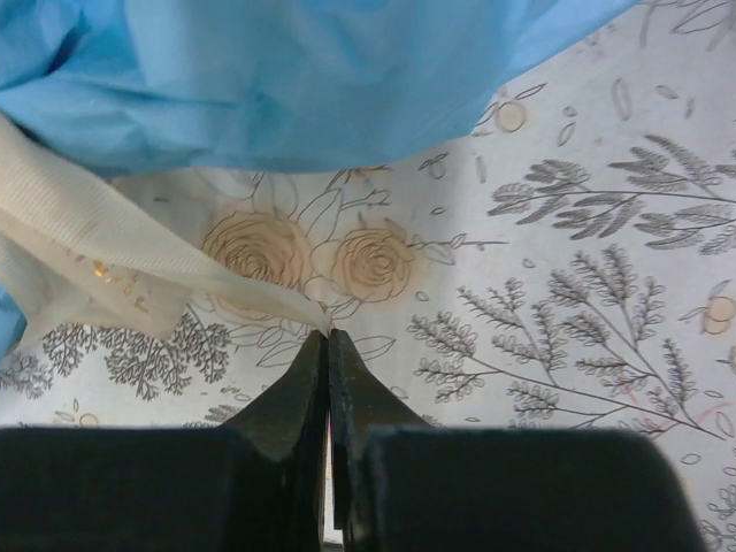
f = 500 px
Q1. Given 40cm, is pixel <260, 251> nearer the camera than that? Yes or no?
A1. Yes

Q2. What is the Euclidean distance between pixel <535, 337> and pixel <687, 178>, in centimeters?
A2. It's about 7.0cm.

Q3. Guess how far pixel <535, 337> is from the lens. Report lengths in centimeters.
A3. Pixel <535, 337> sits about 17.9cm away.

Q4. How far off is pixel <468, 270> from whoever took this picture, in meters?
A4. It's 0.173m away.

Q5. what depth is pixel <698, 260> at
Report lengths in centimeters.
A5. Depth: 17.4cm.

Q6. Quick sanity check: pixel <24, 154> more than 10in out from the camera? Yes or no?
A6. No

